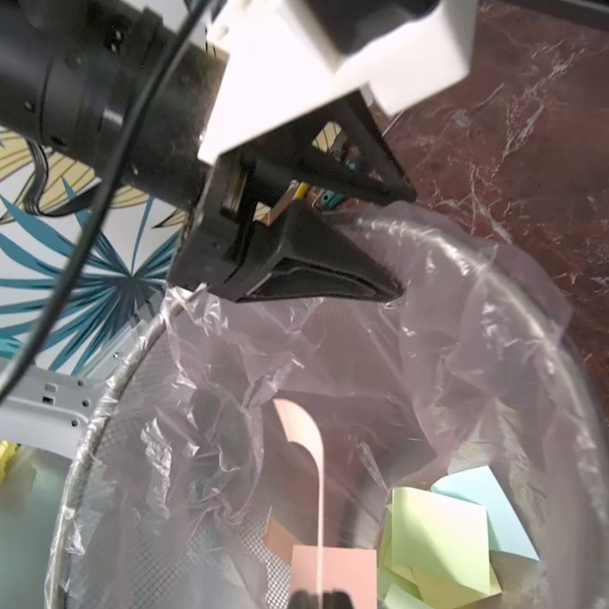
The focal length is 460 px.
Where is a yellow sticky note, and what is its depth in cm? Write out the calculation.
Pixel: (444, 595)
Edges: (418, 589), (499, 592)
Span in the image = sqrt((499 - 418)^2 + (592 - 589)^2) = 81 px
Actual span: about 5.2 cm
Distance = focal length * actual span / span in the image = 460 * 5.2 / 81 = 29.5 cm
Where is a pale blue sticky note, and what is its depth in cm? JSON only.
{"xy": [476, 487], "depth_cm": 28.9}
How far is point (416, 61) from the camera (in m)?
0.121
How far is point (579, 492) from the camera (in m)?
0.127
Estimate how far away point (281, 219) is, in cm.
17.5
